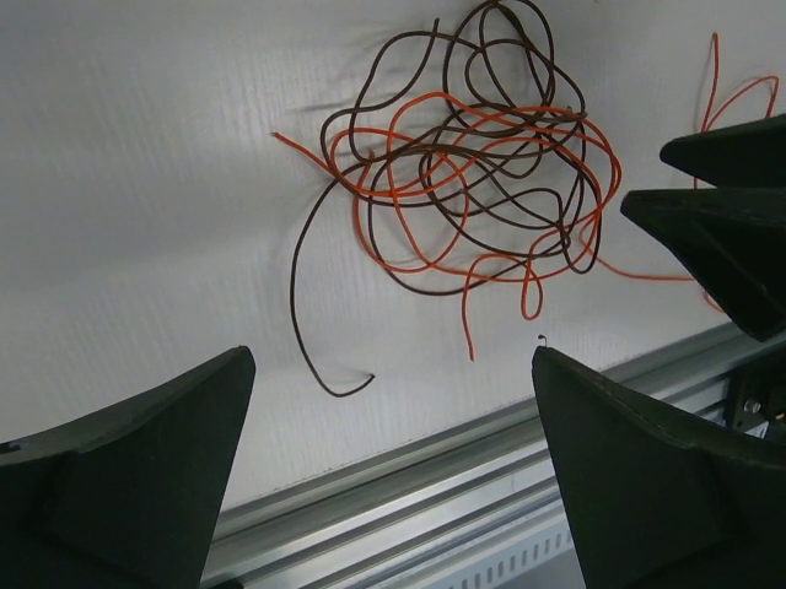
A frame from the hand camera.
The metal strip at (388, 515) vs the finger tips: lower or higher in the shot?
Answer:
Lower.
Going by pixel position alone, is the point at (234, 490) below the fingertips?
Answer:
Yes.
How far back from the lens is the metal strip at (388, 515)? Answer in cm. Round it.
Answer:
About 32 cm.
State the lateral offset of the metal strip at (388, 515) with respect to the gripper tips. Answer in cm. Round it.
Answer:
Right: 1 cm.
